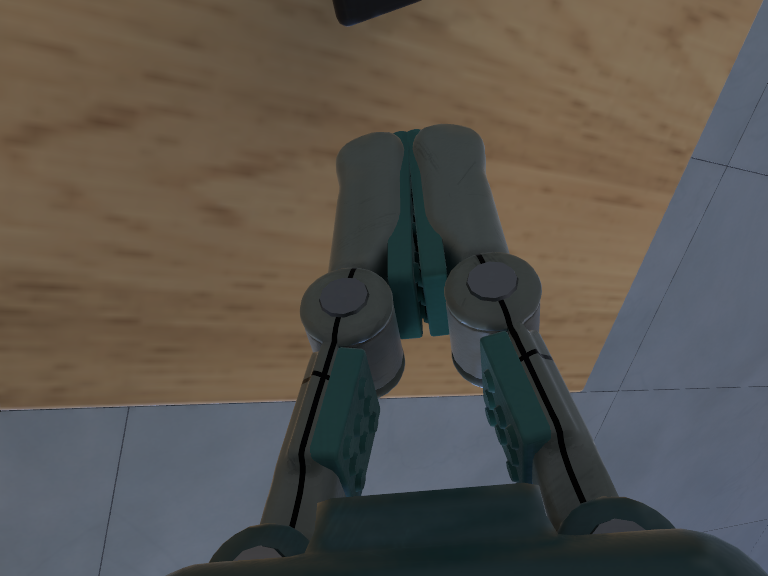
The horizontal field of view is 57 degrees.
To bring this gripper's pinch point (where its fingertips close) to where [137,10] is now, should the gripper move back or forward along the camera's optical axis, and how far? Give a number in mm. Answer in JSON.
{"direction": "forward", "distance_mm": 73}

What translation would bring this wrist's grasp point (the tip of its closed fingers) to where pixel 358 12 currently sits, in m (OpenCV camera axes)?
(-0.012, -0.055, 0.058)

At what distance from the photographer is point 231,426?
51.46 inches

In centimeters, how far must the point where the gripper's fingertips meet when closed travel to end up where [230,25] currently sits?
11.6

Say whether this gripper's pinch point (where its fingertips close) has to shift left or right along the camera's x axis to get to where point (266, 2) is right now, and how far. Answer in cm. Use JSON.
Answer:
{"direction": "left", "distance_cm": 3.9}

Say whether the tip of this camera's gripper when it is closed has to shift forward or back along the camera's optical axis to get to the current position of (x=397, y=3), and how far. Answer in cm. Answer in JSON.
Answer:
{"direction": "forward", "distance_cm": 6.2}

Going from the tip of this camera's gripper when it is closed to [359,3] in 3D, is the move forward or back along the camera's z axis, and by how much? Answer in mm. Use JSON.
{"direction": "forward", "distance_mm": 57}

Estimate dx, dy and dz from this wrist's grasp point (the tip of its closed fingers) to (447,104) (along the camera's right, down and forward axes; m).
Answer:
(0.017, -0.050, 0.130)

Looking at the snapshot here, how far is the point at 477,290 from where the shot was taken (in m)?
0.093

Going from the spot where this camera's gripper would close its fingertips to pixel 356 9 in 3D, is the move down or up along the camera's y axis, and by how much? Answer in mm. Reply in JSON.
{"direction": "up", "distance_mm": 55}

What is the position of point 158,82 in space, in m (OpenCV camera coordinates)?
(-0.065, -0.059, 0.203)

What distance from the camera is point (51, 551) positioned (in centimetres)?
125.9

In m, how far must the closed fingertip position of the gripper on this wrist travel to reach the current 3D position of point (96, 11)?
0.122

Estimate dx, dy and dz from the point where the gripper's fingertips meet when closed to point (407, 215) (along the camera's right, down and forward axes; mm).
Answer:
(-2, 3, -13)

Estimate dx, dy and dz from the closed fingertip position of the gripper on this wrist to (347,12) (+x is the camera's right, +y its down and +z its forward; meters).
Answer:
(-0.014, -0.054, 0.057)

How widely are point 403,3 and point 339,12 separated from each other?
1.7 cm

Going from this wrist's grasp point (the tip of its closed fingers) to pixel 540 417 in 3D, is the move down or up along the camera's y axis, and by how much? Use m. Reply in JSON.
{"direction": "down", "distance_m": 0.029}

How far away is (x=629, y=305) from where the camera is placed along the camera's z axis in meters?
1.665
